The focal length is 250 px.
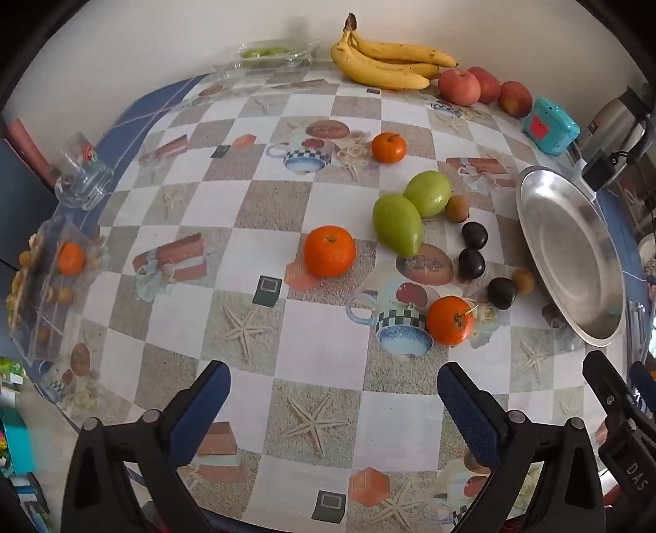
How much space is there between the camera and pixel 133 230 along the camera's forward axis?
0.222 meters

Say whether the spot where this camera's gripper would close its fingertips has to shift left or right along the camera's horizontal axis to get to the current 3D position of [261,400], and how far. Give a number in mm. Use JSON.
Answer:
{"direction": "left", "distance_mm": 52}

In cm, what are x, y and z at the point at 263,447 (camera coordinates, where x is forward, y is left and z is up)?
(15.5, 5.1, -11.8)

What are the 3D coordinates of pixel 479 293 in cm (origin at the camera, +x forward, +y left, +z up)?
(19.3, -12.8, -0.4)

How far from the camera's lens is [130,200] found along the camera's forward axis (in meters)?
0.239

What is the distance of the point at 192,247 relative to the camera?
0.692 ft

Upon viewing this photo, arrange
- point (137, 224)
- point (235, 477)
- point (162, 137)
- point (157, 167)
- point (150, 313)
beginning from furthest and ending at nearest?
1. point (162, 137)
2. point (157, 167)
3. point (137, 224)
4. point (150, 313)
5. point (235, 477)

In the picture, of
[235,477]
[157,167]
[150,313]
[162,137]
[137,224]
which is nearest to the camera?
[235,477]

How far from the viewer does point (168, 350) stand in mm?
180

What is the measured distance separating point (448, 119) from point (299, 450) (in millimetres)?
423

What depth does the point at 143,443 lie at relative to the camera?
0.048m

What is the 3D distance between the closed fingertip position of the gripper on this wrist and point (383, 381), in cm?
6.6

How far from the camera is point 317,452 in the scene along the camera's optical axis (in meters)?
0.155

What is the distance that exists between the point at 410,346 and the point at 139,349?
239 mm

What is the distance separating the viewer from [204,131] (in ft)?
0.886

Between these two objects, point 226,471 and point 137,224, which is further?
point 137,224

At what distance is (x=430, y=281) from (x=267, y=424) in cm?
17.1

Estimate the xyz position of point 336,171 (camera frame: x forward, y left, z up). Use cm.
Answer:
(23.7, -0.4, 12.0)

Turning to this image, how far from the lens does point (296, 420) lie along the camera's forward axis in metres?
0.164

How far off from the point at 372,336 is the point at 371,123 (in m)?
0.255

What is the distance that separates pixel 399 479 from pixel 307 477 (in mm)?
68

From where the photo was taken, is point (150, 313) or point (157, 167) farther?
point (157, 167)

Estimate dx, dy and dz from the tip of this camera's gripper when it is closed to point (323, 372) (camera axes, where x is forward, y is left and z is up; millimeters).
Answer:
(45, 6, -26)

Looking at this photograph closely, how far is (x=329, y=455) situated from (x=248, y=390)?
7.8 centimetres

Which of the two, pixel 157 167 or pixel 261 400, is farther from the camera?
pixel 157 167

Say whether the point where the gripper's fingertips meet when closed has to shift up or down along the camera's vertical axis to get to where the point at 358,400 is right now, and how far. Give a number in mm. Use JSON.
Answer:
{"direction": "down", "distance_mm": 46}

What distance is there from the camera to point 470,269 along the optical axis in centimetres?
18.6
